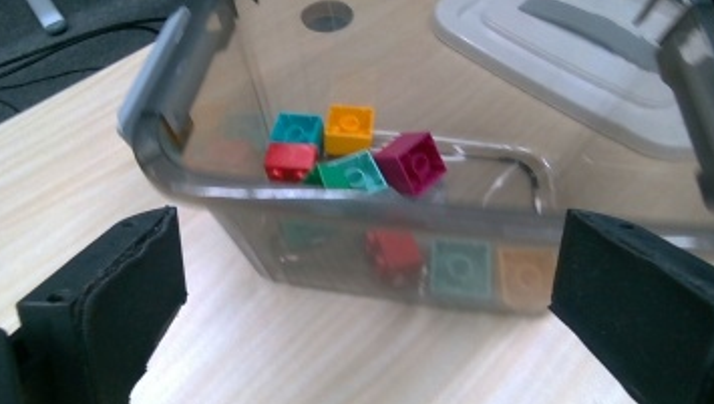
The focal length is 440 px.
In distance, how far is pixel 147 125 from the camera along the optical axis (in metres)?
0.17

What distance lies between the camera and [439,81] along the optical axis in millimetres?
363

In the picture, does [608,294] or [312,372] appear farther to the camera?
[312,372]

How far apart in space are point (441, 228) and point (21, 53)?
168.0 centimetres

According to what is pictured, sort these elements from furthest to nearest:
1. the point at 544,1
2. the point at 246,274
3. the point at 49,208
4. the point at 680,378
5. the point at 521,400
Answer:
the point at 544,1, the point at 49,208, the point at 246,274, the point at 521,400, the point at 680,378

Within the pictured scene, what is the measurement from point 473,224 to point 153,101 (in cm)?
13.5

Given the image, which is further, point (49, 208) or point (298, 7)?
point (298, 7)

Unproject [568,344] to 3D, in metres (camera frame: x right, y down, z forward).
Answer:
(0.119, 0.081, 0.252)

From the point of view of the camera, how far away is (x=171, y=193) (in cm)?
15.5

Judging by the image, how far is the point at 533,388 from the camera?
0.24m

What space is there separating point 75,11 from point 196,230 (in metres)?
1.58

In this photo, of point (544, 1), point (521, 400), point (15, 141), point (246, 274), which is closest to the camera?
point (521, 400)

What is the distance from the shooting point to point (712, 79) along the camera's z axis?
0.625 feet

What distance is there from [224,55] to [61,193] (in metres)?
0.18

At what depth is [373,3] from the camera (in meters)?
0.42

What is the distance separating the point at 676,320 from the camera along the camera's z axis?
0.223ft

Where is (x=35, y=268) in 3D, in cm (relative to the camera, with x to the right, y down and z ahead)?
(-21.1, 4.3, 27.0)

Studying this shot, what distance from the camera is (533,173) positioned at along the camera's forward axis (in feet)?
1.03

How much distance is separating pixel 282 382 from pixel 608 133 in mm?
287

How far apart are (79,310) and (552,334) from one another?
0.836 feet

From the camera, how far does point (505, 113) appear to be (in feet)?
1.13

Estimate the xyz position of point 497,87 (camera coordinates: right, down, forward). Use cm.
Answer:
(11.3, -9.2, 36.0)
